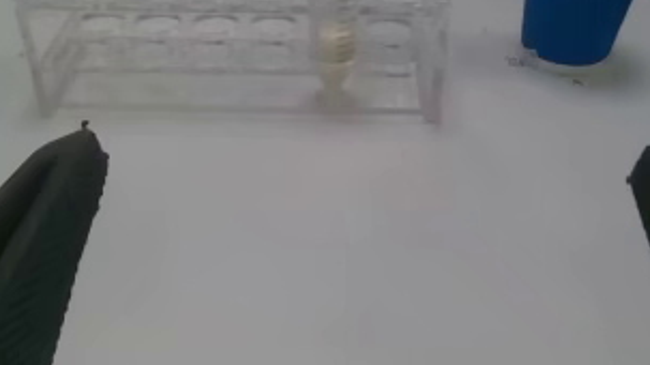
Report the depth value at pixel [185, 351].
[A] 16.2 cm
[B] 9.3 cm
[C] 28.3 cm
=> C
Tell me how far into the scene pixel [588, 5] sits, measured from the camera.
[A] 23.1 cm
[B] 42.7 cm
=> B
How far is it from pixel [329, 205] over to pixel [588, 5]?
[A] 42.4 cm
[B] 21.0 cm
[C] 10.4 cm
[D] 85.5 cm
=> B
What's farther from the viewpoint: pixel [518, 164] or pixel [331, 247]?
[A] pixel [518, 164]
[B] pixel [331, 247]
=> A
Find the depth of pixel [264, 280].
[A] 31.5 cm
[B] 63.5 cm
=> A
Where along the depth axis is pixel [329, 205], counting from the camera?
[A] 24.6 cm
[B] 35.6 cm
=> B
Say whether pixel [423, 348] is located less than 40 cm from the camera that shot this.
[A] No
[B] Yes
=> B
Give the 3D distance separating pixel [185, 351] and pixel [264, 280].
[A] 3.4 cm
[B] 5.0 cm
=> B
